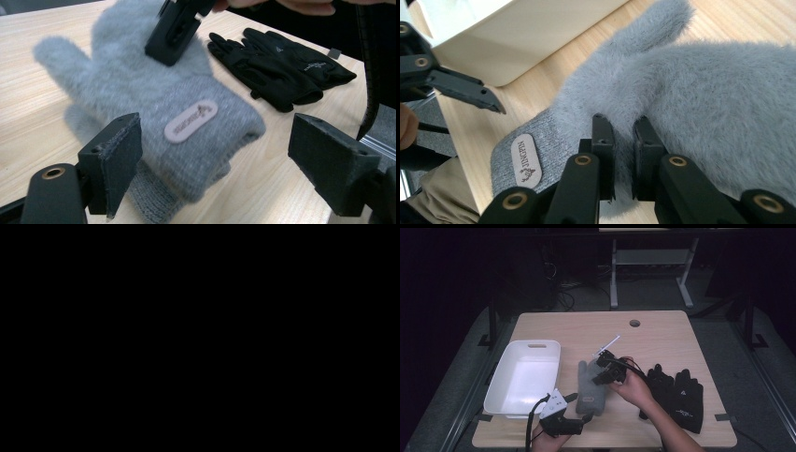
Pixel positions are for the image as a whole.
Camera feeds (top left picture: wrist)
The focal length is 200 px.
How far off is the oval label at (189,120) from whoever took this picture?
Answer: 0.123 meters
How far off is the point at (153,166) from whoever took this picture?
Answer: 0.120 meters
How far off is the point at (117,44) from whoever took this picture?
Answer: 0.144 meters
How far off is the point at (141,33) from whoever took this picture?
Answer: 0.143 meters
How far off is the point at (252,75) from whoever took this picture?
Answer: 0.307 meters
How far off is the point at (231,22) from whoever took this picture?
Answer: 0.482 meters
